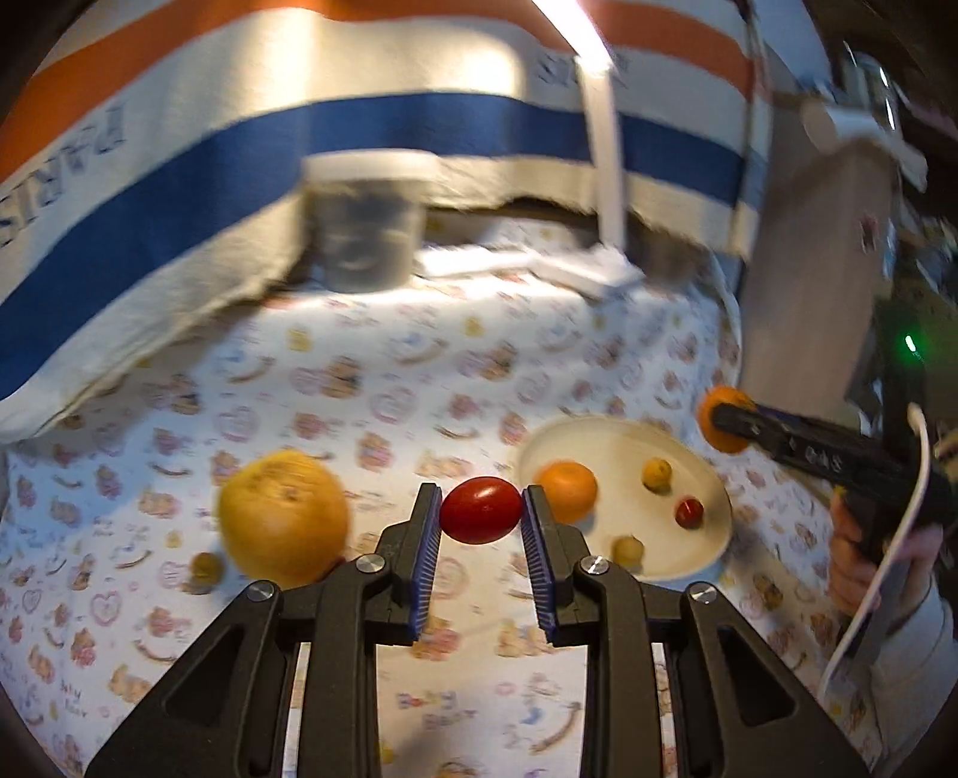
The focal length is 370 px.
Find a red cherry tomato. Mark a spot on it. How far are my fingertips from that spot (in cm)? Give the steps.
Where the fingertips would meet: at (476, 495), depth ~ 13.1 cm
Red cherry tomato: at (480, 511), depth ~ 11.0 cm
Forward = object depth - fingertip depth = 11.0 - 13.1 = -2.1 cm
Right of the fingertips ~ 0.1 cm
Down from the fingertips ~ 0.0 cm
Total distance = sqrt(forward**2 + right**2 + down**2) = sqrt((-2.1)**2 + 0.1**2 + 0.0**2) = 2.1 cm
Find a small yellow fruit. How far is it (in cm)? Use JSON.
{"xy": [657, 474], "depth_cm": 28.9}
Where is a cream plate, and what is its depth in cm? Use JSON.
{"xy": [610, 447], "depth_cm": 34.2}
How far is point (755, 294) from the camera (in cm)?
37.6
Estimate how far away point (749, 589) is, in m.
0.201
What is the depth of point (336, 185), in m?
0.205
